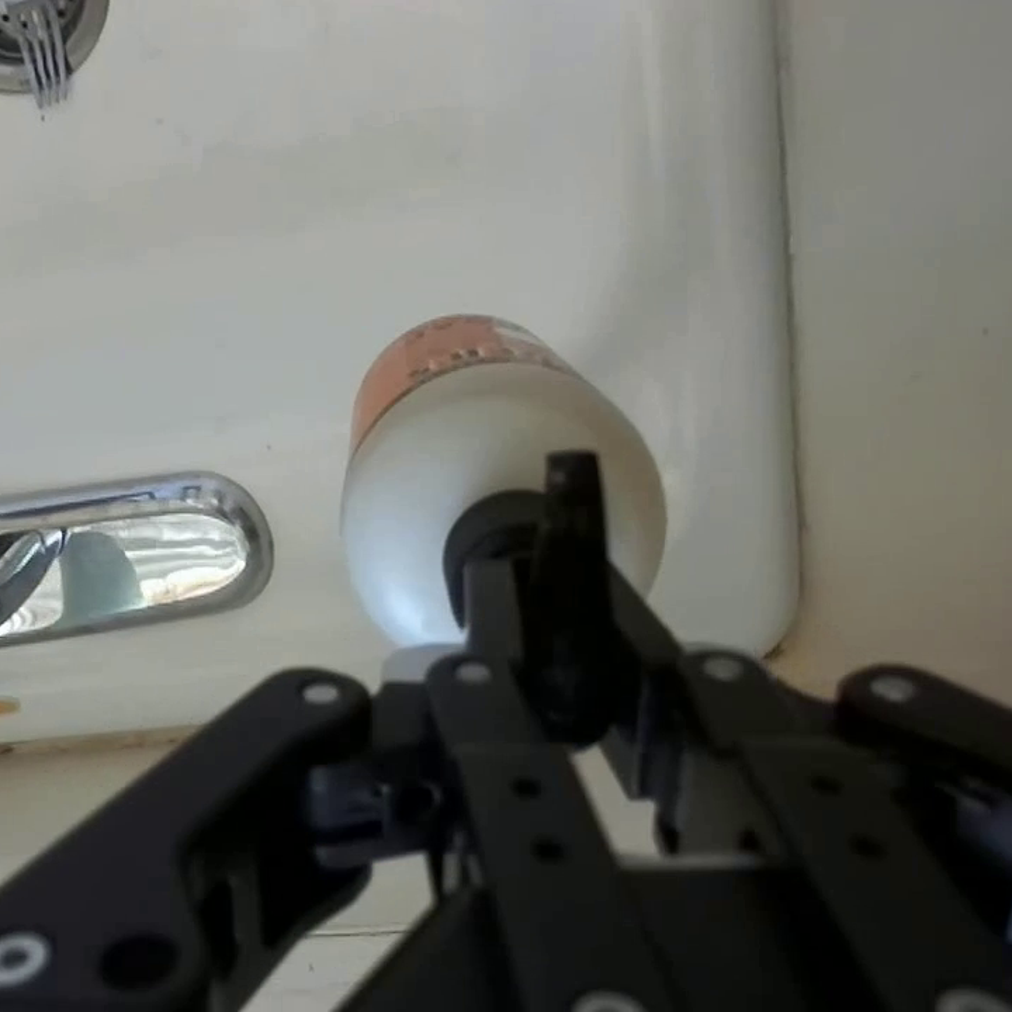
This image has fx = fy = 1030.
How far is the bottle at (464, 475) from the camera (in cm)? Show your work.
Actual size ~ 5.9 cm
Endpoints: (341, 507), (636, 431)
Size in the image = sqrt((636 - 341)**2 + (507 - 431)**2) = 305 px
Depth = focal length * actual size / size in the image = 1030 * 5.9 / 305 = 19.9 cm
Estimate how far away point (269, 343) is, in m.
0.550
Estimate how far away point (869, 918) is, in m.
0.078
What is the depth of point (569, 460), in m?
0.163
